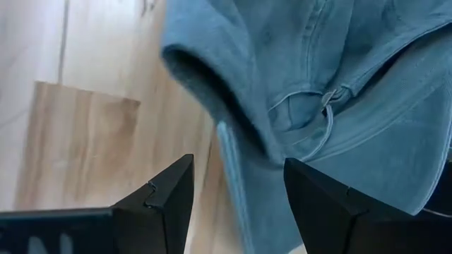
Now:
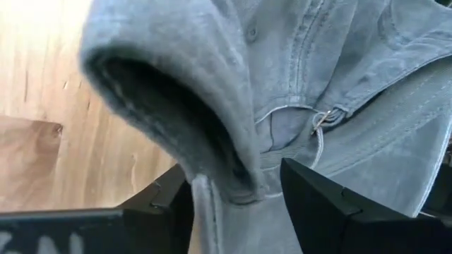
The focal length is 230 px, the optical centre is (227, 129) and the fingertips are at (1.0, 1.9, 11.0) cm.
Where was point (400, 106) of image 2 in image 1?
[404, 81]
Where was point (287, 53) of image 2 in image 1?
[297, 48]
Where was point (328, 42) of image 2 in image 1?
[331, 37]
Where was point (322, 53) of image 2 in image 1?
[327, 47]
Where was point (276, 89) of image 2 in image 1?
[290, 77]
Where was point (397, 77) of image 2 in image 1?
[389, 54]
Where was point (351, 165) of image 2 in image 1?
[365, 139]
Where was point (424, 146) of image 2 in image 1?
[434, 114]
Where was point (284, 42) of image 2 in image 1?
[294, 40]
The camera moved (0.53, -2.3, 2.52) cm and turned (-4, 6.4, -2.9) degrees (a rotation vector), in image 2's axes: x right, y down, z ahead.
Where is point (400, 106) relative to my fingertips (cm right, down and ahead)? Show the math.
In image 1: (404, 81)
Lens distortion: small
With the camera's turn undone = (404, 81) rotated by (4, -6.4, 2.9) degrees = (371, 76)
Parallax in y = 76 - 106 = -30 px
Pixels from centre = 76 - 129 = -53 px
Depth = (focal length · move down - pixels from centre · move ahead) / parallax = (230 · (-2.3) - (-53) · 2.52) / (-30) = (-529 - (-133.56)) / (-30) = -395.44 / (-30) = 13.2 cm
Right of the camera ≈ 10.1 cm
Down from the camera ≈ -1.3 cm
From the fingertips = (right, down, depth) - fingertips = (10.1, -1.3, 13.2) - (1.0, 1.9, 11.0) = (9.1, -3.2, 2.2) cm
Between the fingers? no
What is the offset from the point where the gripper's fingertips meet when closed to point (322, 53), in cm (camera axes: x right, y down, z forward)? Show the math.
In image 1: (327, 47)
Lens distortion: too large to triangulate
Estimated depth ≈ 13.1 cm
Right of the camera = (x - centre x) · depth / focal length = (322 - 227) · 13.1 / 230 = 5.4 cm
Down from the camera = (y - centre y) · depth / focal length = (53 - 129) · 13.1 / 230 = -4.3 cm
From the fingertips = (right, down, depth) - fingertips = (5.4, -4.3, 13.1) - (1.0, 1.9, 11.0) = (4.4, -6.2, 2.1) cm
Between the fingers? no
